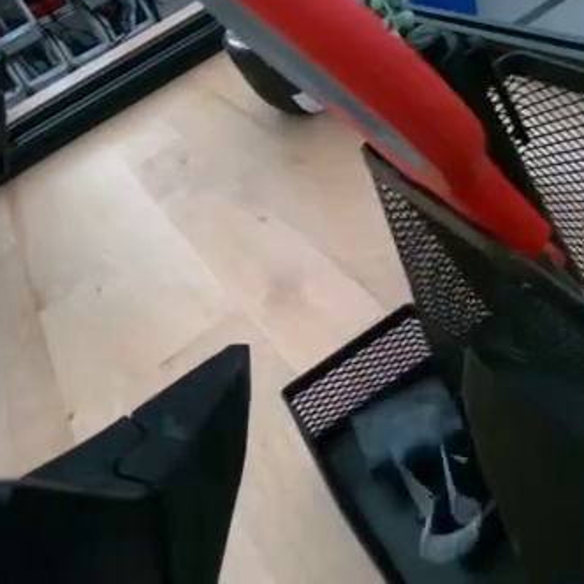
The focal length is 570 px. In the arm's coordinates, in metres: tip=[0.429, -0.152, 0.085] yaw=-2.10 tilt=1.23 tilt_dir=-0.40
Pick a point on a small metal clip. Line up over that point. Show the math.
Small metal clip: at (442, 477)
Going straight down, the gripper lands at: (436, 530)
Gap right in the picture ≈ 0.004 m
Gap up in the picture ≈ 0.016 m
Picture right, in the arm's axes = (cos(yaw), sin(yaw)) = (cos(-2.10), sin(-2.10)) = (-0.505, -0.863)
Picture up, in the arm's axes = (-sin(yaw), cos(yaw)) = (0.863, -0.505)
Move = gap right × picture right + gap up × picture up = 0.004 × (-0.505, -0.863) + 0.016 × (0.863, -0.505) = (0.012, -0.012) m
Target = tip + move = (0.429, -0.152) + (0.012, -0.012) = (0.441, -0.164) m
Distance to move = √(0.012² + (-0.012)²) = 0.017 m
Already lined up (within 0.02 m)? 0.017 < 0.02, so yes
